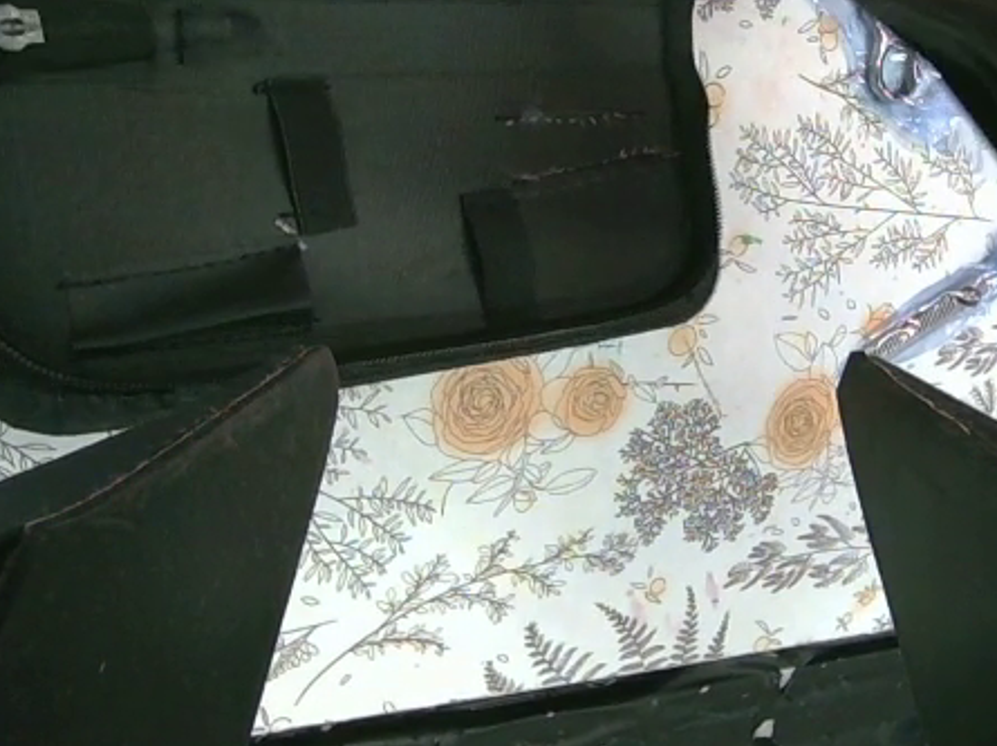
- Would a gripper entering from the left border of the photo reach the black pouch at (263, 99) sooner than one entering from the right border?
A. no
B. yes
- B
- Which way does the black pouch travel if it's shoved inward, toward the photo's middle, right or left?
A. left
B. right
- B
